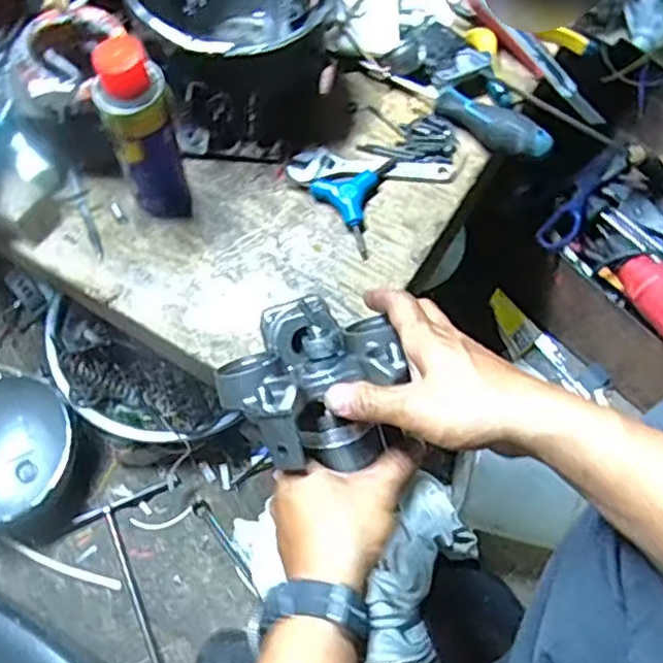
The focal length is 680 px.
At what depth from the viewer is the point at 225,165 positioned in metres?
0.634

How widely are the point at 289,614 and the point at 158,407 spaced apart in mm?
453

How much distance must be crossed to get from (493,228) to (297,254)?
0.333 m

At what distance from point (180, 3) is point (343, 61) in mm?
167

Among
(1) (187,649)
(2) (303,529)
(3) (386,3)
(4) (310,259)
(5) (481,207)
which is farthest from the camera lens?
(5) (481,207)

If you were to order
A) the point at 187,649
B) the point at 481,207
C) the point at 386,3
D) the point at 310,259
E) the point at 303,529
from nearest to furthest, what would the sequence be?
the point at 303,529, the point at 310,259, the point at 386,3, the point at 187,649, the point at 481,207

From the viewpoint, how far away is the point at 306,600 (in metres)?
0.380

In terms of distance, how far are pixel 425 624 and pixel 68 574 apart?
1.319ft

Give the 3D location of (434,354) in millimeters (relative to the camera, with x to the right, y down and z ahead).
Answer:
(63, 14, 428)

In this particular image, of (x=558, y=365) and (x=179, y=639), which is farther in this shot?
(x=558, y=365)

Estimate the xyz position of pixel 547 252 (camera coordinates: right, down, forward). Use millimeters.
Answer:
(255, -95, 832)

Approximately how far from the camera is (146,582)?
2.550ft

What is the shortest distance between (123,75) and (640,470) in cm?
40.8

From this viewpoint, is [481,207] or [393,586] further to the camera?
[481,207]

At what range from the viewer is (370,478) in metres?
0.454

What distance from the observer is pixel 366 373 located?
17.83 inches

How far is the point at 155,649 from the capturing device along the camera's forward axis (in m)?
0.748

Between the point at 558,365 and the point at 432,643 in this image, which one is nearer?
the point at 432,643

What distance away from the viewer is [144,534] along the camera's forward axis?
2.616ft

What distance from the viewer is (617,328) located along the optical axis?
32.59 inches

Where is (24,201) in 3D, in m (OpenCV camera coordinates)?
(-0.263, -0.111, 0.565)

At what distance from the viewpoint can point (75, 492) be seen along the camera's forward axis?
80.5 cm
